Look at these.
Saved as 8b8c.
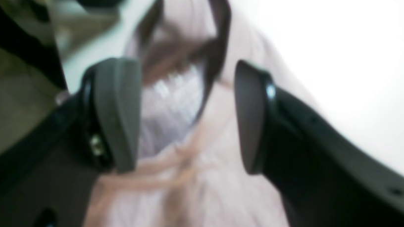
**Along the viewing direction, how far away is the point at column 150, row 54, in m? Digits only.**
0.23

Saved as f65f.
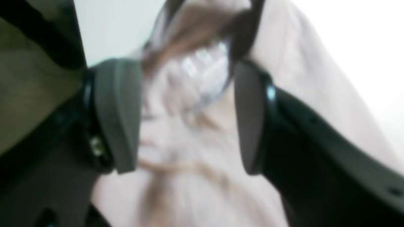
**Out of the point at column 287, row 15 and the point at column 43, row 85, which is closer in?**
point at column 287, row 15

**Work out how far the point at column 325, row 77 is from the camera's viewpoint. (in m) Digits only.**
0.21

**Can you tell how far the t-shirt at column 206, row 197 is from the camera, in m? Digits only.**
0.20

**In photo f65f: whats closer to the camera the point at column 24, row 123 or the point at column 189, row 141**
point at column 189, row 141

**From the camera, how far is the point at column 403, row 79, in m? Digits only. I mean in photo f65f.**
0.20

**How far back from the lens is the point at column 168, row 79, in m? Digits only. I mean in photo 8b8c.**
0.22

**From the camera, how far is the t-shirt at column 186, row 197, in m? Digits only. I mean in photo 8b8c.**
0.21

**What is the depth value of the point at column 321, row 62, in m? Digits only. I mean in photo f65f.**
0.21

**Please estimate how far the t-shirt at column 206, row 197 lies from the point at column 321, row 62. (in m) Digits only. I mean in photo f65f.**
0.13

